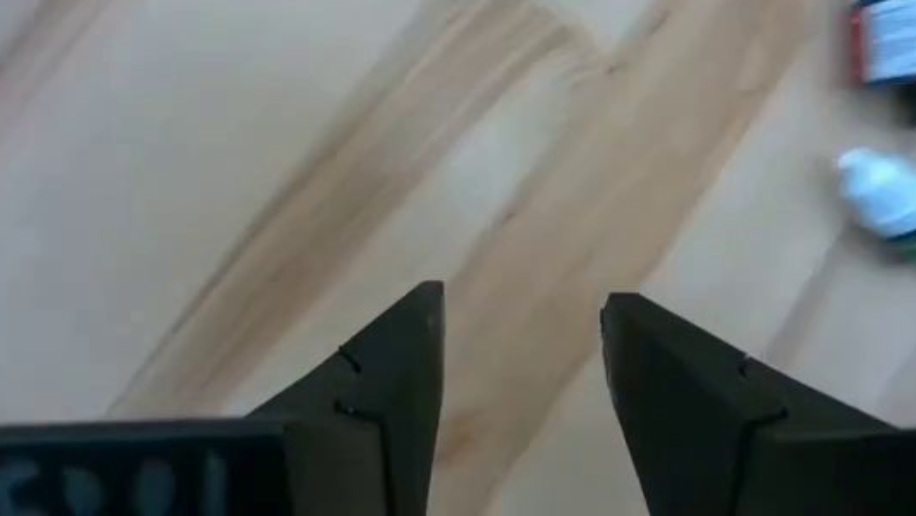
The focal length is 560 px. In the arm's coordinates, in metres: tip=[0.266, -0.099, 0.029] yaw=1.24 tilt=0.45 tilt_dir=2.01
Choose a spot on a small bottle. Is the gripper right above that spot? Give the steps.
Small bottle: at (896, 196)
Where the gripper would land: (486, 288)
Gap right in the image ~ 0.107 m
Gap up in the image ~ 0.021 m
Image right, in the arm's axes = (cos(yaw), sin(yaw)) = (cos(1.24), sin(1.24)) = (0.325, 0.946)
Image up, in the arm's axes = (-sin(yaw), cos(yaw)) = (-0.946, 0.325)
Move = gap right * image right + gap up * image up = 0.107 * (0.325, 0.946) + 0.021 * (-0.946, 0.325) = (0.015, 0.108) m
New position = tip + move = (0.266, -0.099) + (0.015, 0.108) = (0.281, 0.009) m
Distance to move = sqrt(0.015**2 + 0.108**2) = 0.109 m
Lined up (within 0.02 m)? 0.109 >= 0.02, so no
